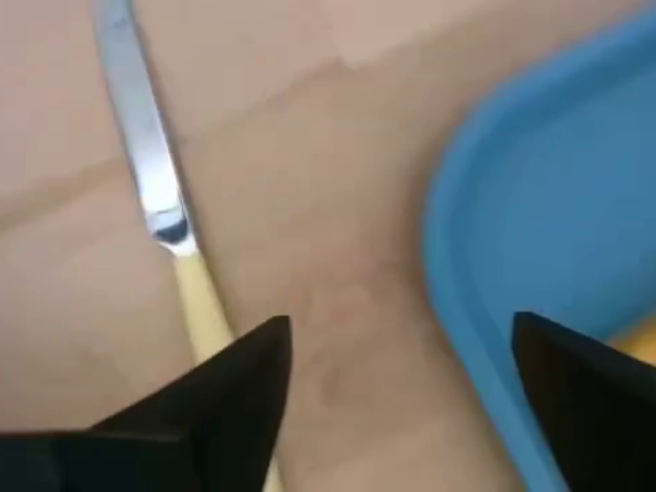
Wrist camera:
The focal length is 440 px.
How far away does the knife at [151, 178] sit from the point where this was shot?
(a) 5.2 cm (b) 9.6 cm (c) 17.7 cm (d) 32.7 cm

c

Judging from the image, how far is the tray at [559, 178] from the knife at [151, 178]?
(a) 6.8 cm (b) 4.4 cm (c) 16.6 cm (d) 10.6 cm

c

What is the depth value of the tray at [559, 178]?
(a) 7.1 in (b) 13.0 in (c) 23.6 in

a

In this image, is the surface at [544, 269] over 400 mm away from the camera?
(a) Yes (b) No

b

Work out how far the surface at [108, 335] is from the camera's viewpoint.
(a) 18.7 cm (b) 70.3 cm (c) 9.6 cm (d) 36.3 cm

a

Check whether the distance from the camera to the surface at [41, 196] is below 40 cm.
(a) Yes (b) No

a

